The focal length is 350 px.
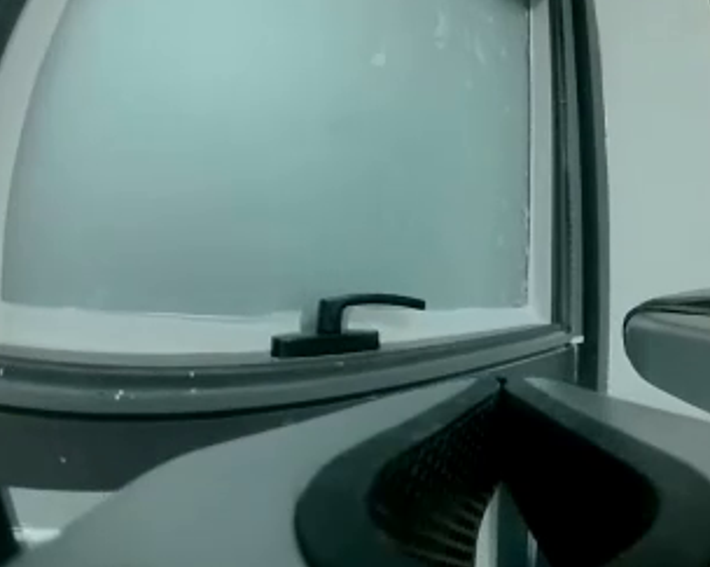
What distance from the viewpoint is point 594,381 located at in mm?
638

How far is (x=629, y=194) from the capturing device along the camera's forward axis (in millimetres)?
569

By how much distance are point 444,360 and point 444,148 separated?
38.4 centimetres

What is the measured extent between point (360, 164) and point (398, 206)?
3.73 inches

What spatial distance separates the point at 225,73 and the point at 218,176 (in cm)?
14.7

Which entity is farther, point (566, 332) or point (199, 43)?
point (566, 332)

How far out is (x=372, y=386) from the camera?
492 millimetres

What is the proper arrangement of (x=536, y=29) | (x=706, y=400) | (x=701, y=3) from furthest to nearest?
1. (x=536, y=29)
2. (x=701, y=3)
3. (x=706, y=400)

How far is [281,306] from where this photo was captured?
21.15 inches

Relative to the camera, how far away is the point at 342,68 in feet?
1.739

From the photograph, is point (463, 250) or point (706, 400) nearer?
point (706, 400)

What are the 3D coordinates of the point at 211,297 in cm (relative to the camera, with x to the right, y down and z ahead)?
(-19.2, 2.2, 50.2)

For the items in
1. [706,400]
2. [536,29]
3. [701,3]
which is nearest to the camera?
[706,400]

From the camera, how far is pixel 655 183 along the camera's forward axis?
51.8 centimetres

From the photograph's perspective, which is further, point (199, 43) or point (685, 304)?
point (199, 43)

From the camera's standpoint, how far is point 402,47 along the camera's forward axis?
56.0 cm

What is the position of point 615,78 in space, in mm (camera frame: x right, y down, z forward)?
(568, -471, 559)

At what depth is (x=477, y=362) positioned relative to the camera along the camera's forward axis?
56.9 cm

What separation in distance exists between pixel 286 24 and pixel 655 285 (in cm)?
83.9

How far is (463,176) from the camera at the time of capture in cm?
63.7

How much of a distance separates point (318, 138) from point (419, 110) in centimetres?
19.9

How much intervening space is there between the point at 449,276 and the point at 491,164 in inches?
10.13

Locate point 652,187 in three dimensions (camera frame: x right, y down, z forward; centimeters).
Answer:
(59.7, -18.2, 52.4)
